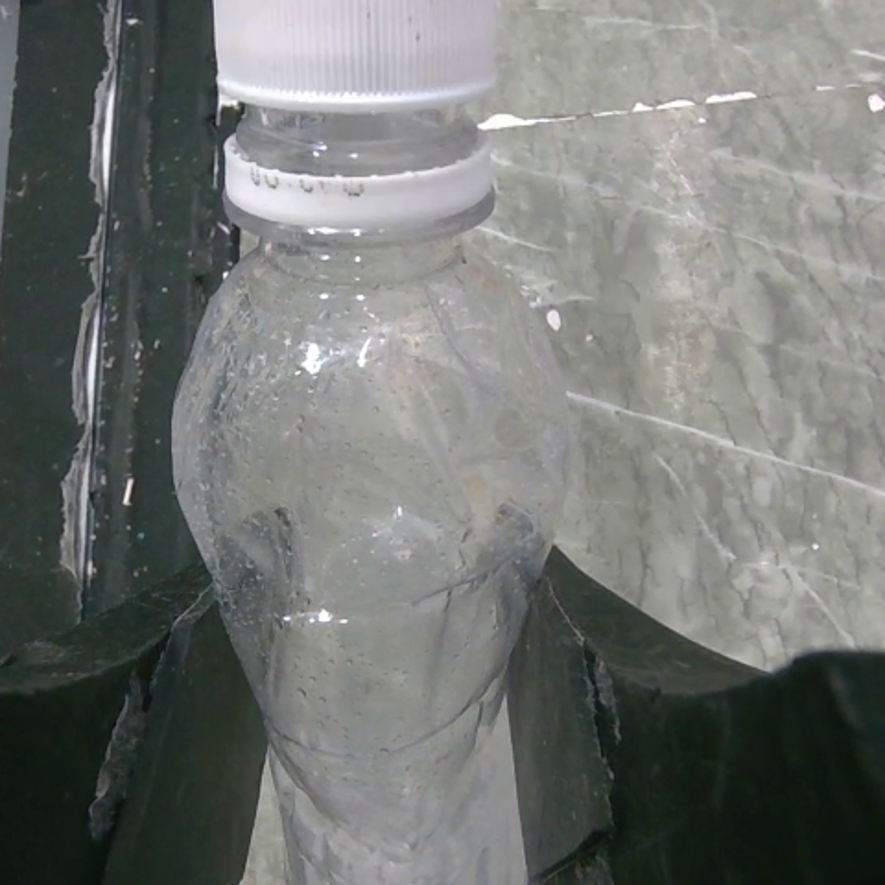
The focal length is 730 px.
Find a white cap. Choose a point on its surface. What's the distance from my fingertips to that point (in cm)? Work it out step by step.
Where the fingertips would meet: pixel (391, 529), depth ≈ 14.9 cm
White cap: pixel (356, 56), depth ≈ 6.7 cm
Ahead = object depth − fingertip depth = 6.7 − 14.9 = -8.2 cm
Right of the fingertips ≈ 0.0 cm
Down from the fingertips ≈ -5.4 cm
Distance = √(ahead² + right² + down²) = √((-8.2)² + 0.0² + (-5.4)²) = 9.8 cm
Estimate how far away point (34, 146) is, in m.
0.34
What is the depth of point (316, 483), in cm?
8.3
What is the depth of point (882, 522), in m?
0.25
